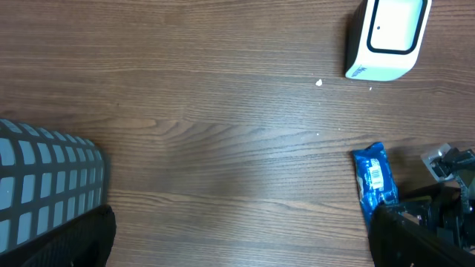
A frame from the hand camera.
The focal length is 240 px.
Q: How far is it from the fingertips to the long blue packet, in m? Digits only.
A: 0.361
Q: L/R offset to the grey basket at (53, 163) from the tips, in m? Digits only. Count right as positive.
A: -0.199
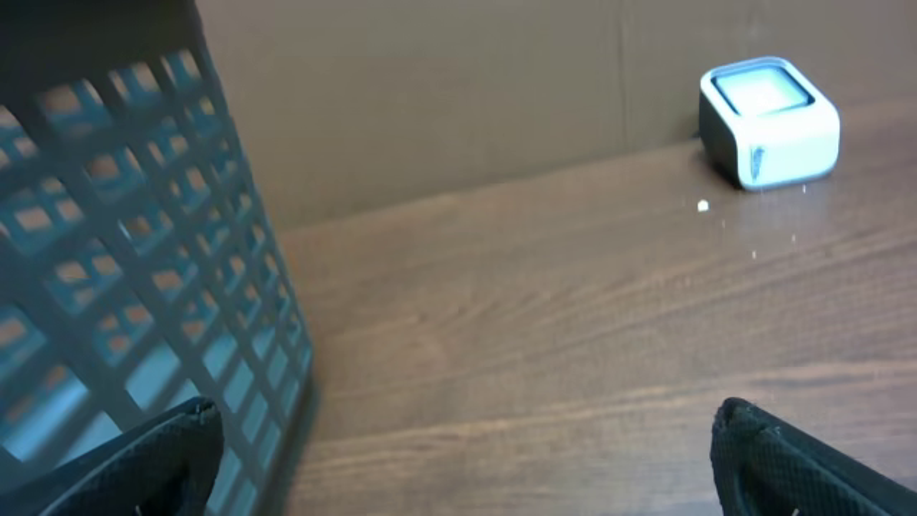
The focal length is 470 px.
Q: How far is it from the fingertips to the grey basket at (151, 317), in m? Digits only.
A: 0.144
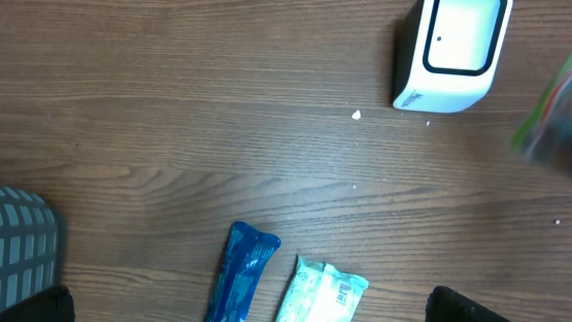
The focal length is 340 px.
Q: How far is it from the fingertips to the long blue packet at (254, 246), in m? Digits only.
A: 0.284
